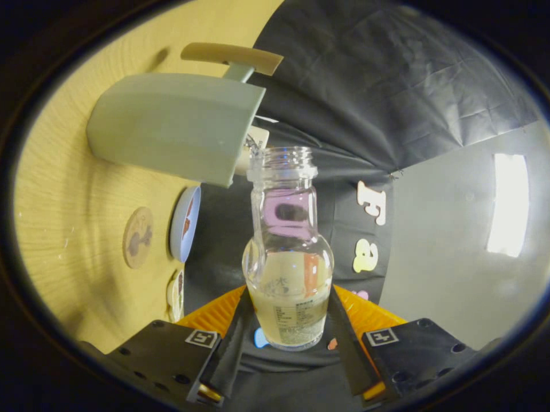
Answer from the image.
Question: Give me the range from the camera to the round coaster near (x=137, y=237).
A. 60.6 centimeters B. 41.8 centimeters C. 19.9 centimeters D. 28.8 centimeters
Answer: C

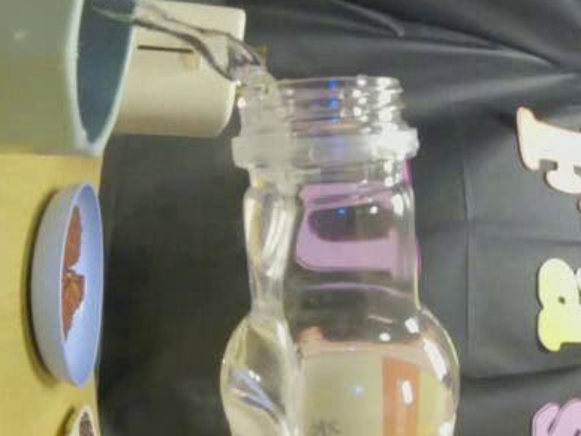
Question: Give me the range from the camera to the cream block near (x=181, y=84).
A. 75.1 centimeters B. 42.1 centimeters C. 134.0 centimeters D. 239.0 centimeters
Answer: B

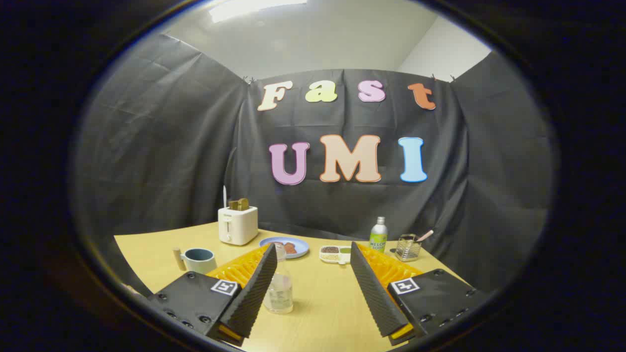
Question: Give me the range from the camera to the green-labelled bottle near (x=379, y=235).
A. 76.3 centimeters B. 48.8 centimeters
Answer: B

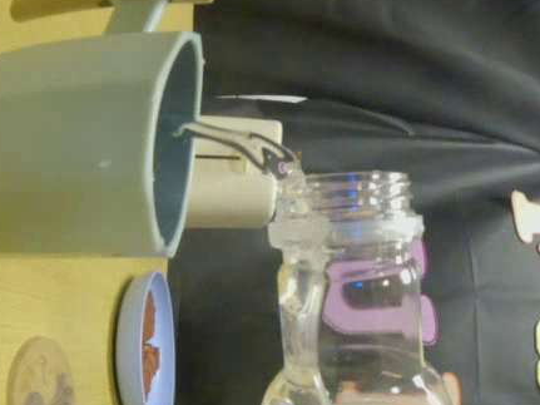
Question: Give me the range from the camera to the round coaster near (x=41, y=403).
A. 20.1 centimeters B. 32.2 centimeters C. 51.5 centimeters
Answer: A

